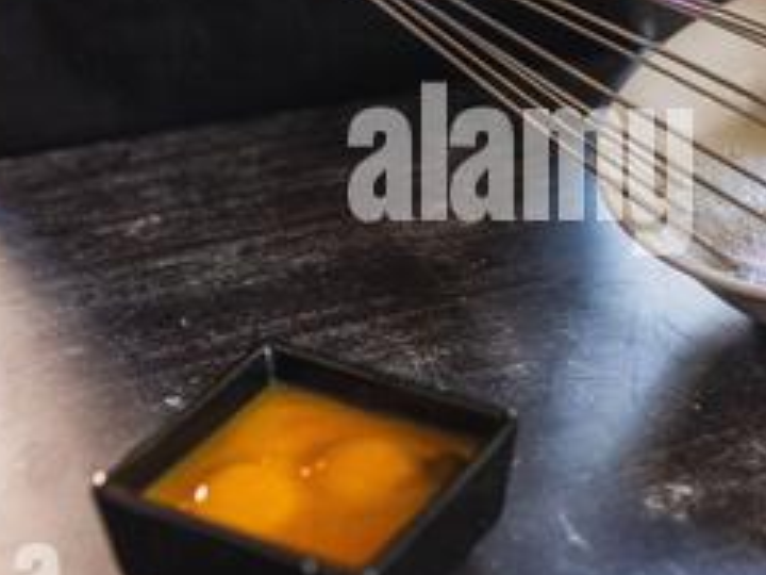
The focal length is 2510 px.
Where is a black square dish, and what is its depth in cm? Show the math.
Location: (282, 570)
Edge pixels: (110, 538), (505, 483)
Size in pixels = √((505 − 110)² + (538 − 483)²) = 399 px
Actual size ≈ 9.5 cm
Depth = focal length × actual size / size in pixels = 2510 × 9.5 / 399 = 59.8 cm
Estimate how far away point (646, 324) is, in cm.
70.4
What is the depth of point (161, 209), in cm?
76.1
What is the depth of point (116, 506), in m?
0.59
